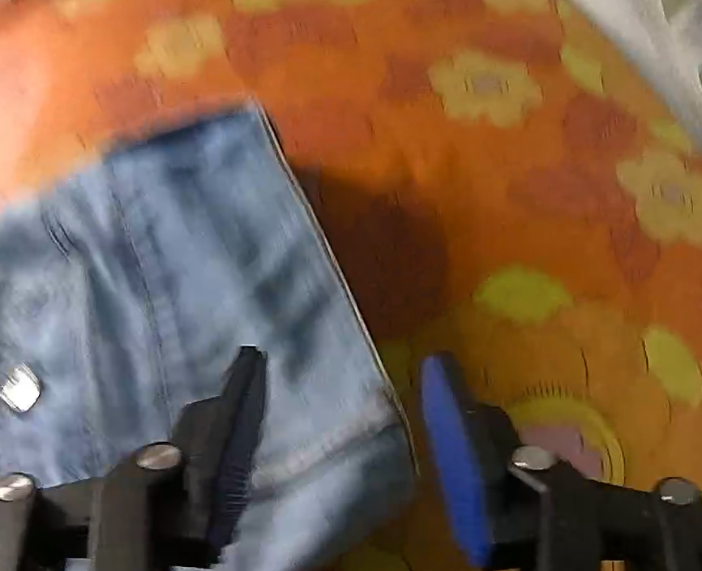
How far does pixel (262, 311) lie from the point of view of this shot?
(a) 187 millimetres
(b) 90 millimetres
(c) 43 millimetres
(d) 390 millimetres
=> a
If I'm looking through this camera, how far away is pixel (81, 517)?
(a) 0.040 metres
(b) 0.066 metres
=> b
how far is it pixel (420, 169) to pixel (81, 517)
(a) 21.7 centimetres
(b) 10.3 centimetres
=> a
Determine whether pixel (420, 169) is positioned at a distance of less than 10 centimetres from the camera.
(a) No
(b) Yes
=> a
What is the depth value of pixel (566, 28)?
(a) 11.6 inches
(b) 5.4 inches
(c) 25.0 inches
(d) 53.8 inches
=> a
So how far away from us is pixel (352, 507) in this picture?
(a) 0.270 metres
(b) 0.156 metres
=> b
